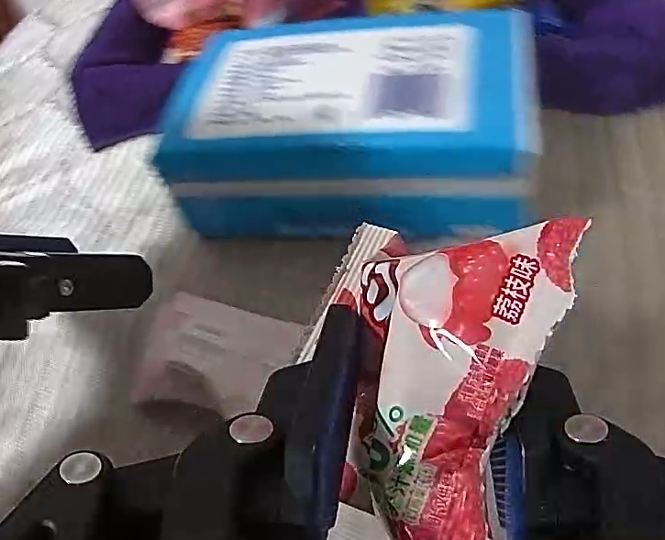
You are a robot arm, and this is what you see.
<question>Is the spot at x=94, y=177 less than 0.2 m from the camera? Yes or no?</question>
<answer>no</answer>
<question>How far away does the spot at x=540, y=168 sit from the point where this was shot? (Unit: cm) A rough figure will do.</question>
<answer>24 cm</answer>
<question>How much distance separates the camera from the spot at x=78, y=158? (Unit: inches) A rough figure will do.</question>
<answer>13 in</answer>
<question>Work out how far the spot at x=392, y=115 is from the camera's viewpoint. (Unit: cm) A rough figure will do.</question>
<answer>20 cm</answer>
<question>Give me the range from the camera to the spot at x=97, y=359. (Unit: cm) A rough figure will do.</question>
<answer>24 cm</answer>
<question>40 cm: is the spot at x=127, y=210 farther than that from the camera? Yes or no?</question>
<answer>no</answer>
